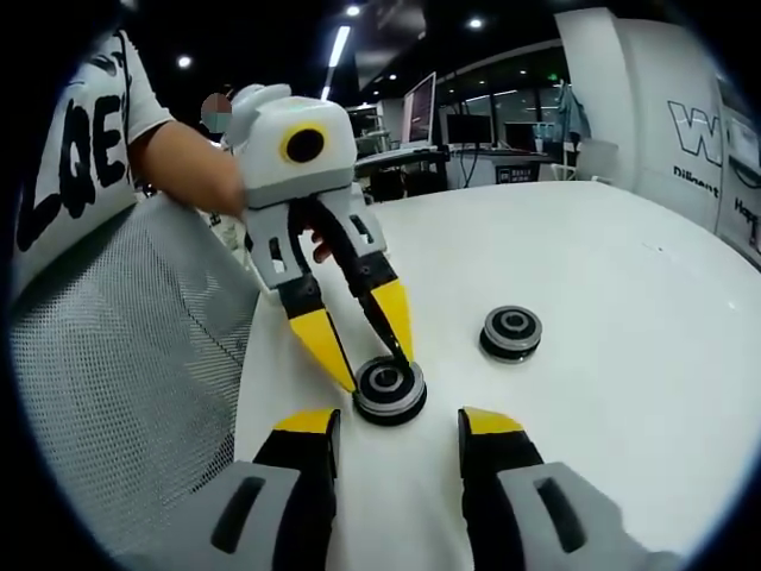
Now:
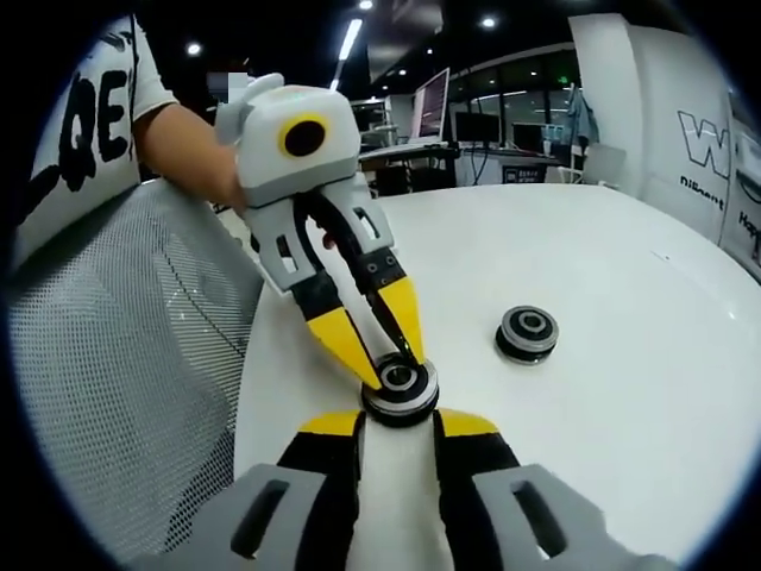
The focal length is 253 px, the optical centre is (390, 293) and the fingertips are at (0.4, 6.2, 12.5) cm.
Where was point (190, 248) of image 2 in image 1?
[188, 261]
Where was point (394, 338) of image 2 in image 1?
[385, 339]
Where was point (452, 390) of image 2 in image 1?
[438, 389]
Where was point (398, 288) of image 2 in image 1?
[390, 289]
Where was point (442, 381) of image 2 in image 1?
[428, 380]
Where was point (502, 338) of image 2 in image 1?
[485, 338]
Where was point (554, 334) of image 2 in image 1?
[537, 332]
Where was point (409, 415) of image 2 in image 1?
[396, 415]
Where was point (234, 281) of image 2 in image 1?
[232, 293]
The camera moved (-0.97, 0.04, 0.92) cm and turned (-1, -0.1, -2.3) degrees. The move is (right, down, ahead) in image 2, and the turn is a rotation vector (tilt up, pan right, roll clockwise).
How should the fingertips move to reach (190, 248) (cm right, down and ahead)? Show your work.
In image 1: (188, 261)
Lens distortion: too large to triangulate
Depth ~ 19.7 cm
Right of the camera ~ -20.6 cm
Down from the camera ~ -4.6 cm
Offset = (right, down, depth) - fingertips = (-20.6, -4.6, 19.7) - (0.4, 6.2, 12.5) = (-21.0, -10.8, 7.2) cm
If I closed now, would that point be between the fingertips? no
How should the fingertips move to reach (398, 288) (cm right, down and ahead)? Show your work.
In image 1: (390, 289)
Lens distortion: small
Without the rotation = (390, 289) rotated by (1, 0.1, 2.3) degrees = (391, 285)
Shift in x = 391 - 398 = -7 px, too small to triangulate
Depth ~ 13.9 cm
Right of the camera = (x - centre x) * depth / focal length = (398 - 390) * 13.9 / 253 = 0.4 cm
Down from the camera = (y - centre y) * depth / focal length = (288 - 293) * 13.9 / 253 = -0.3 cm
Offset = (right, down, depth) - fingertips = (0.4, -0.3, 13.9) - (0.4, 6.2, 12.5) = (0.0, -6.5, 1.4) cm
If I closed now, would that point be between the fingertips? no
